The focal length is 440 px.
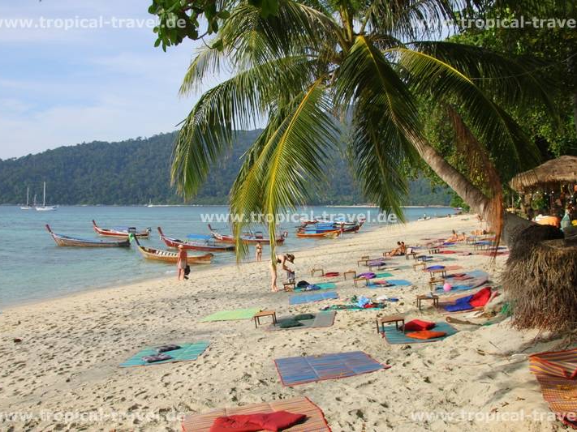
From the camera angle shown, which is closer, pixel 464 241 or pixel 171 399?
pixel 171 399

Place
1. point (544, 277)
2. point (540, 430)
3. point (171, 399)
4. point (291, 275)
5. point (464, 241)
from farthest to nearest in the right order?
point (464, 241) > point (291, 275) > point (171, 399) > point (544, 277) > point (540, 430)

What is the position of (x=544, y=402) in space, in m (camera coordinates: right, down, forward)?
(1.87, 1.36, 3.14)

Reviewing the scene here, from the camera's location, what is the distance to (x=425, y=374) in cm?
447

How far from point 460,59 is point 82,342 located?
25.4 ft

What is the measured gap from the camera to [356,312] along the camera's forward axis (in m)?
8.03

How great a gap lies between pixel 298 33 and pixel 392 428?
4.32 metres

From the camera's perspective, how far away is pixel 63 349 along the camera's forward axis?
7.70 m

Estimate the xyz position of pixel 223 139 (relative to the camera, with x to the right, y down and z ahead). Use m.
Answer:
(-0.87, -1.04, 5.92)

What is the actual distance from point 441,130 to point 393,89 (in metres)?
1.55

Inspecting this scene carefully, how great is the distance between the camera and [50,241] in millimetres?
38871

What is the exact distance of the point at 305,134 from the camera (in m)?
4.55

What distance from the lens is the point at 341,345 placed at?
6110 millimetres

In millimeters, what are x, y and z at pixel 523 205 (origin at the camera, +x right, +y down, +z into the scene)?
(9756, -437, 17849)

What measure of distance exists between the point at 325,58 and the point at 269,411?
421cm

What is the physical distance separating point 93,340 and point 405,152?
21.9 ft

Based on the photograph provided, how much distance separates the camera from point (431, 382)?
4258mm

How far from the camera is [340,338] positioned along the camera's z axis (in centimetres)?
649

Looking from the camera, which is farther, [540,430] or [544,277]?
[544,277]

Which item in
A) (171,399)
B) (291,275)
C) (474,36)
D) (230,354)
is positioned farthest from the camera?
(291,275)

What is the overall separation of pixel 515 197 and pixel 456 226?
21478mm

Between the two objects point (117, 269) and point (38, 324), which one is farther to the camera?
point (117, 269)

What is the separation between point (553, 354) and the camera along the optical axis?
354 centimetres
